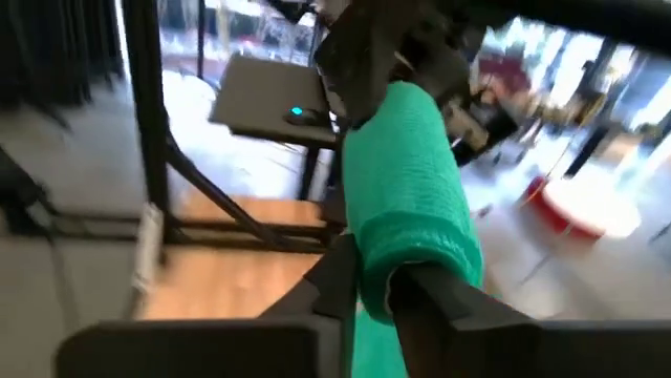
**What's the fingertip-to-target distance if the target is the green fabric at (409,216) in meters? Roughly is fine.**
0.02

